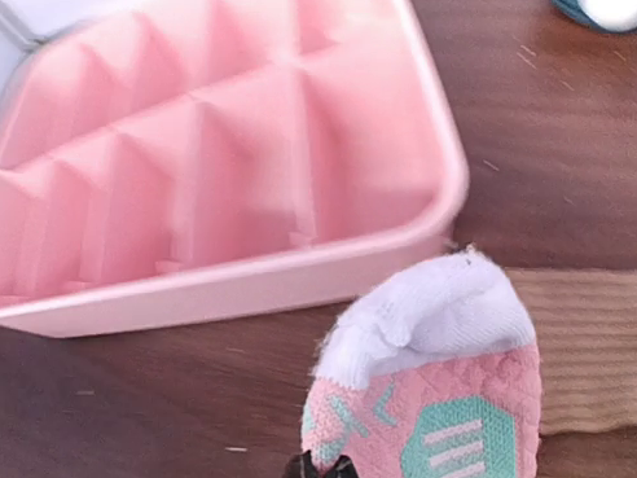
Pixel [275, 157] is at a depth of 275 mm.
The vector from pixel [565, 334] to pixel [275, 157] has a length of 198 mm.
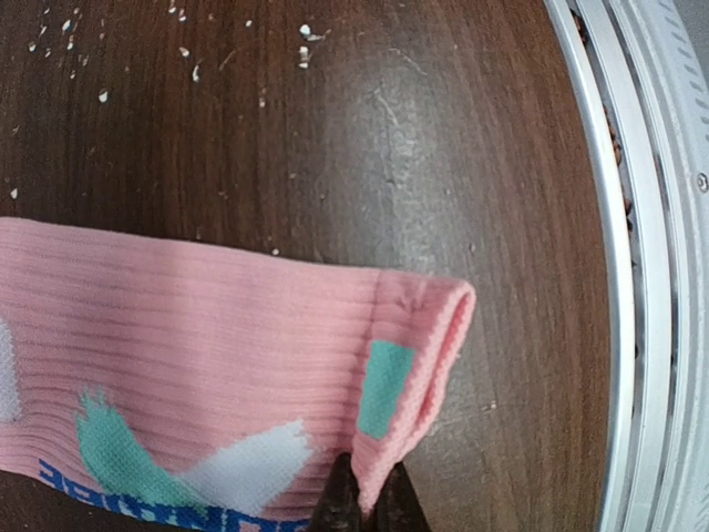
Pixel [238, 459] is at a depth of 87 mm.
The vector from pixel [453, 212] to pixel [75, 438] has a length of 132 mm.
